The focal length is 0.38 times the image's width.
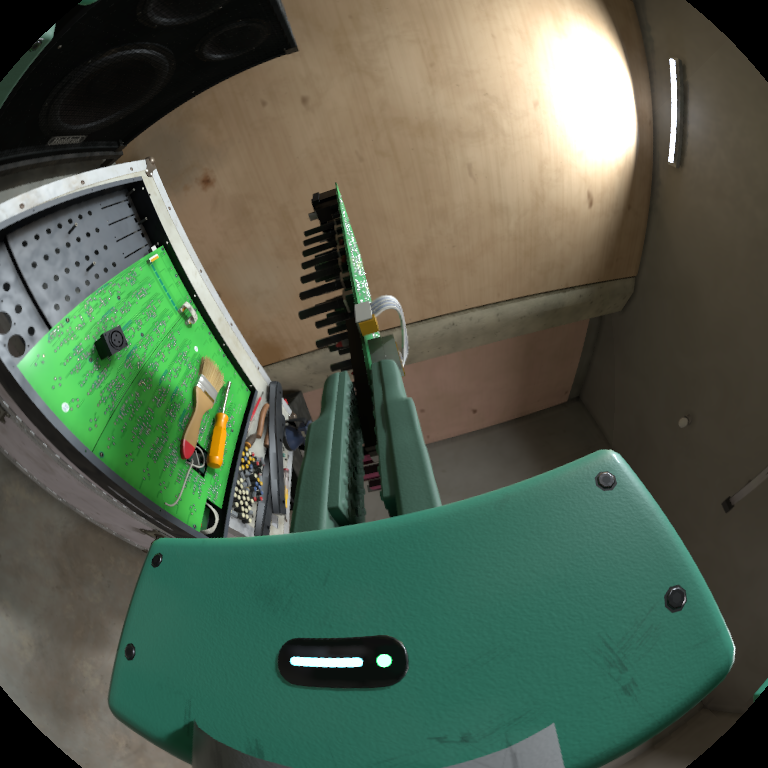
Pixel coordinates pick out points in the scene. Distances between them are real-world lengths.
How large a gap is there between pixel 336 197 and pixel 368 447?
270 millimetres

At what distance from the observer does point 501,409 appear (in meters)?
2.475

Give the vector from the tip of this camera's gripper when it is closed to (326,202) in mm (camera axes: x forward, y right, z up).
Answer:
(115, -50, 180)

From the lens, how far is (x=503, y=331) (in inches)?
63.43

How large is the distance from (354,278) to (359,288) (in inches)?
0.52

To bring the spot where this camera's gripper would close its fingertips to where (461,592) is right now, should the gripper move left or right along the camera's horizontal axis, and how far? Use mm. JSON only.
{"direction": "right", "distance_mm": 20}

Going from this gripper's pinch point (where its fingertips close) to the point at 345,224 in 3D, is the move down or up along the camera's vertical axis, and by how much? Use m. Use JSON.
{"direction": "up", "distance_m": 0.128}

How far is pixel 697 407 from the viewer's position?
1.039m

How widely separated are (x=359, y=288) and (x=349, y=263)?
18 millimetres

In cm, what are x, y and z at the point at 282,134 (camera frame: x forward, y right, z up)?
(75.9, -37.2, 91.4)

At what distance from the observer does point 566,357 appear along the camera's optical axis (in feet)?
7.000

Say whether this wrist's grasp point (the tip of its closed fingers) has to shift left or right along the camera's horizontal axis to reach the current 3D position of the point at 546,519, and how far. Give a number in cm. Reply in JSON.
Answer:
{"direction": "right", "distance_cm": 3.5}

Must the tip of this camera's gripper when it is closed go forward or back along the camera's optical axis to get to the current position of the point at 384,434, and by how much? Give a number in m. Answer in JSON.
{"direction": "back", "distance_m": 0.061}

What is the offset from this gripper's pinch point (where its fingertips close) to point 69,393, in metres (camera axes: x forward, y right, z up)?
(0.019, -0.291, -0.016)

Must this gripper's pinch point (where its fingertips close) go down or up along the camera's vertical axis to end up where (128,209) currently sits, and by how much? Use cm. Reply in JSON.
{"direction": "up", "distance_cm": 25.7}

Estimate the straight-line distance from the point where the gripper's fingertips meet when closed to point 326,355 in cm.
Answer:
143.1

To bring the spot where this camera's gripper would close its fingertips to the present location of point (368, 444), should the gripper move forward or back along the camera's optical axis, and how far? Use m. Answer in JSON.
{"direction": "back", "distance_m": 0.029}

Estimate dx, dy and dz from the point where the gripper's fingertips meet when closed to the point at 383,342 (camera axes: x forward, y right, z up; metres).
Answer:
(-0.004, 0.009, 0.013)

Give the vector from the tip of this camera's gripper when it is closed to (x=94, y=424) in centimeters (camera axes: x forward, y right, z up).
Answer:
(4.5, -28.1, -4.8)

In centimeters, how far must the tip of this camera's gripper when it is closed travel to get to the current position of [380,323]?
132.9
